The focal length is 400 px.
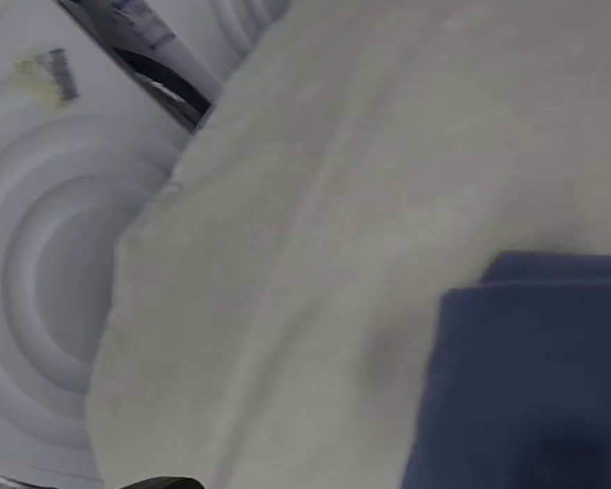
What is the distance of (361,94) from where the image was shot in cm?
31.7

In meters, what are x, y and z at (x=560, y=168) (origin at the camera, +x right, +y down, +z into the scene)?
(0.136, -0.046, 0.184)

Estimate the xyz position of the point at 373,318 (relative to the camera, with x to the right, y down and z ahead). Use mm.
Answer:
(36, 40, 209)

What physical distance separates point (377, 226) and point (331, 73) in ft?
0.65

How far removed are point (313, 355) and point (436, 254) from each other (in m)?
0.09

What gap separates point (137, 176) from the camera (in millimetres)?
568

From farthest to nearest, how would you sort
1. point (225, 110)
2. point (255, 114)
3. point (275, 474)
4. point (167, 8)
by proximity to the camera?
1. point (167, 8)
2. point (225, 110)
3. point (255, 114)
4. point (275, 474)

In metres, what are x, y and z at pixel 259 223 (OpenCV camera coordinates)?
(-0.035, -0.015, 0.301)

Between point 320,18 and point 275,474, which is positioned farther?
point 320,18

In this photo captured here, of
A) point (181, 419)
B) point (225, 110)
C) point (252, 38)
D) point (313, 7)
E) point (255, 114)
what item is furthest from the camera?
point (252, 38)

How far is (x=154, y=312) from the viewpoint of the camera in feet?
1.10

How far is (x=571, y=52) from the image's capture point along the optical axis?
217mm

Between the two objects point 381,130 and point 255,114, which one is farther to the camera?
point 255,114

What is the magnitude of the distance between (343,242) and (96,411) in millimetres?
305

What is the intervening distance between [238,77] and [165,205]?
19.6 cm

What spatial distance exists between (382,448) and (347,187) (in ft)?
0.55

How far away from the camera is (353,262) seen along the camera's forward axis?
0.767 ft

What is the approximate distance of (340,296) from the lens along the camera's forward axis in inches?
8.95

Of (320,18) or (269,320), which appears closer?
(269,320)

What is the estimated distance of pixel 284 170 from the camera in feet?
1.04

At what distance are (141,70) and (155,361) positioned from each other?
478 mm

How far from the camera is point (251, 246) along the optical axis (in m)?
0.29

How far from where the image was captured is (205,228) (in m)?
0.34
